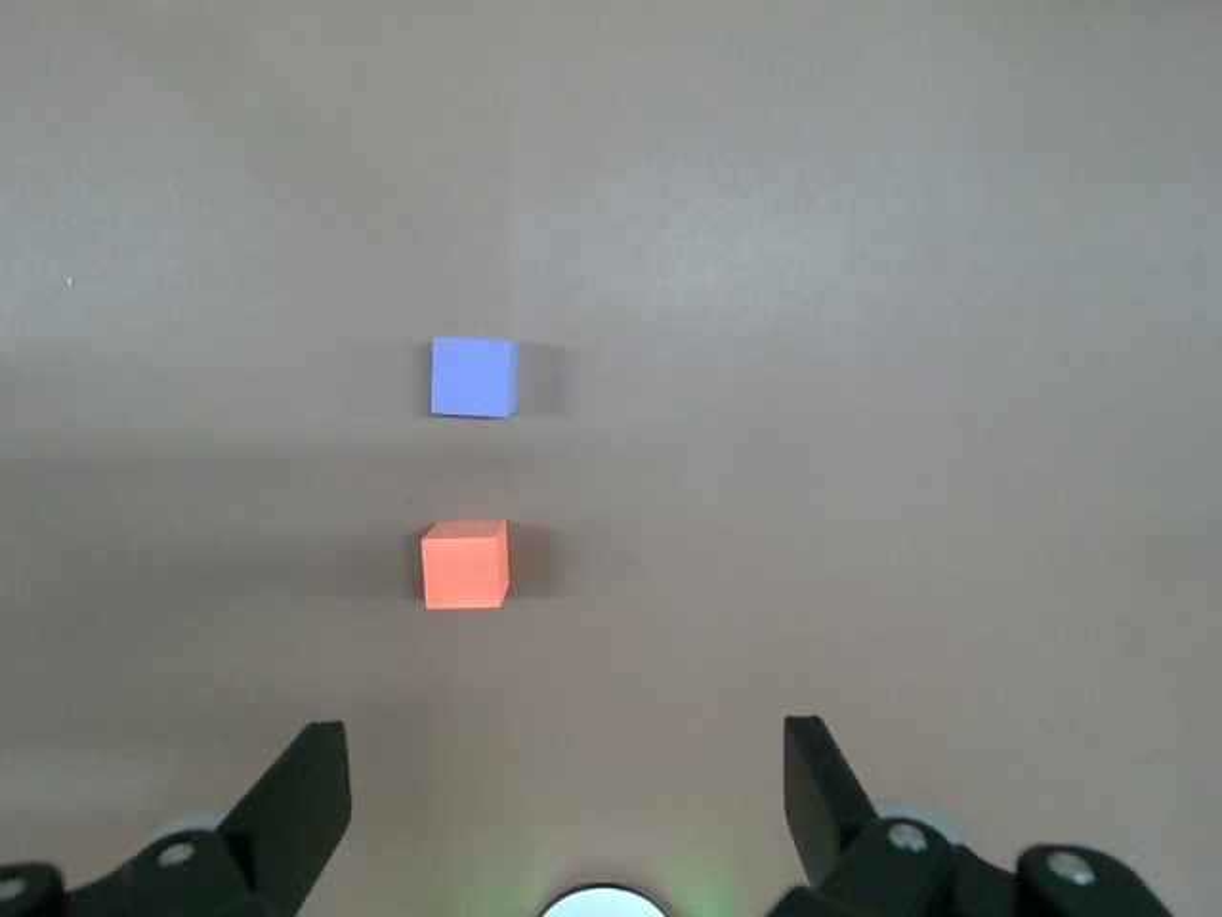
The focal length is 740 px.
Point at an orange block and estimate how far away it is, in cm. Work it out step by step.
Position in the image: (464, 562)
Edges: (465, 520), (465, 610)
Size in the image = 610 − 520 = 90 px
Real size ≈ 7.7 cm
Distance from the camera = focal length × real size ÷ size in the image = 740 × 7.7 ÷ 90 = 63.3 cm
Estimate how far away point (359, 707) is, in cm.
69.6
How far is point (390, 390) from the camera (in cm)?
64.4
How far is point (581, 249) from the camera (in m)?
0.625
